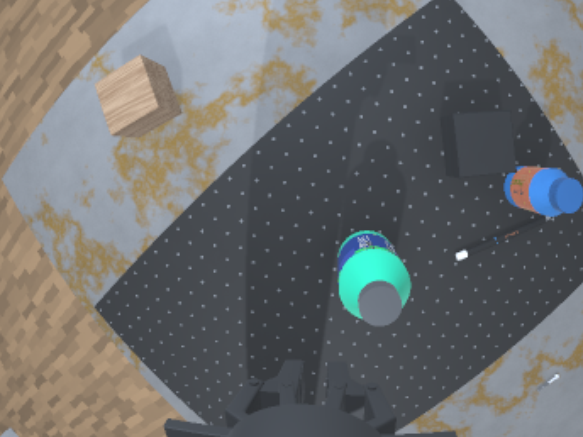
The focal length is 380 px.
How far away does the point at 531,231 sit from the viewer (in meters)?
0.350

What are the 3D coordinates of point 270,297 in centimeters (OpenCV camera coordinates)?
(-2.3, 8.3, 39.4)

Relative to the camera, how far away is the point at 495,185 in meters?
0.348

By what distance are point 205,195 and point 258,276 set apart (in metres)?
0.100

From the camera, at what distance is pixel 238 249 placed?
1.277 feet

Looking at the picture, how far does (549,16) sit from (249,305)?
46.6 centimetres

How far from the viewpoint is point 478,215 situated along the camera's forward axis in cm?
35.5

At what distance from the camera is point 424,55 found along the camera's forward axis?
336mm

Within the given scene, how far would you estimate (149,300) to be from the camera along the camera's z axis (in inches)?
16.23

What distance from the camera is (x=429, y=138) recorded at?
0.349 metres

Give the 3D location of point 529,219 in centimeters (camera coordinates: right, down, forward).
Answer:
(25.2, 0.1, 34.8)

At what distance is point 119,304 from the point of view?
0.419 m
